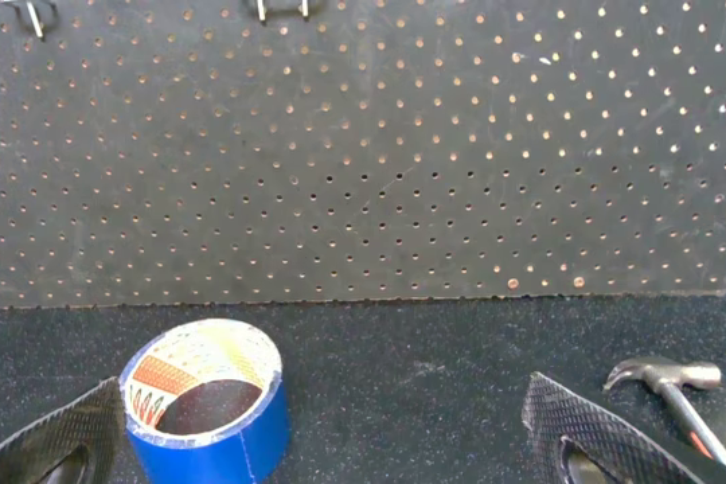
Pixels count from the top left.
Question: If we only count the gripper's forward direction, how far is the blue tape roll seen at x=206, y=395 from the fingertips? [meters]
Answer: Close to 0.136 m.

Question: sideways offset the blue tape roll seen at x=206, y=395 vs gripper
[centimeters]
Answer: 8.1 cm to the left, roughly.

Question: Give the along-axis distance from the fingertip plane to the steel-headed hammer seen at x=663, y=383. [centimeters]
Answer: Still 12.3 cm.

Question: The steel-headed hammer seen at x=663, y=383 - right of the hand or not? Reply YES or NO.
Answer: YES

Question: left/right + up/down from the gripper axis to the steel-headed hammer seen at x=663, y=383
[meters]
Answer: Move the gripper 0.201 m to the right and 0.123 m down.

